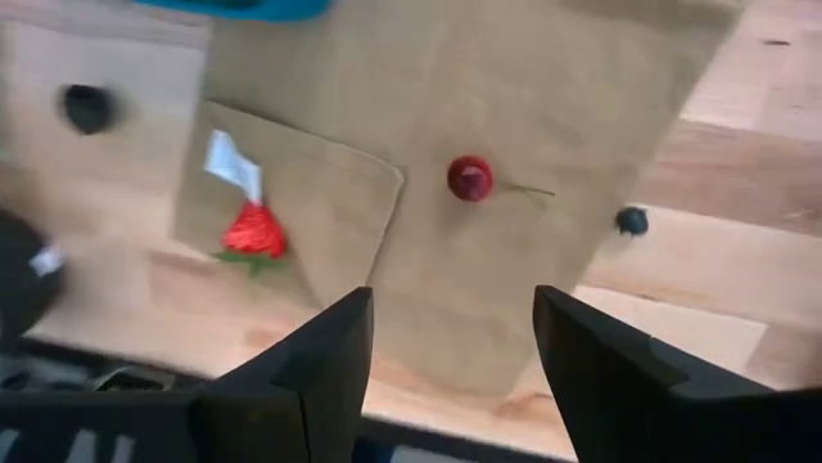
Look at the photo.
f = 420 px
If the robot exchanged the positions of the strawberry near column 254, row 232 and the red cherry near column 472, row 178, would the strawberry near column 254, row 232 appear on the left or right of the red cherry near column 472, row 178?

Right.

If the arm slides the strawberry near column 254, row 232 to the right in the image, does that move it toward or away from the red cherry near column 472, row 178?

Toward.

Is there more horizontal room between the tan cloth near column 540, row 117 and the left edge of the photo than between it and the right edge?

Yes.

